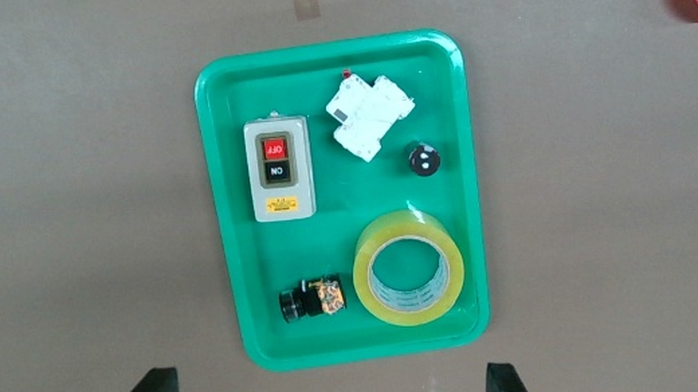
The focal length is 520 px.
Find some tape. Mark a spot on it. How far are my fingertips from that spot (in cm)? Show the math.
Where the fingertips would meet: pixel (335, 375), depth ≈ 16.4 cm
Tape: pixel (419, 306), depth ≈ 53.4 cm
Ahead = object depth − fingertip depth = 53.4 − 16.4 = 37.0 cm
Right of the fingertips ≈ 6.3 cm
Down from the fingertips ≈ 6.9 cm
Straight-line distance = √(ahead² + right² + down²) = √(37.0² + 6.3² + 6.9²) = 38.2 cm
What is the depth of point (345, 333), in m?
0.572
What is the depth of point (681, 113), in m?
0.545
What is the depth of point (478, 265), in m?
0.541
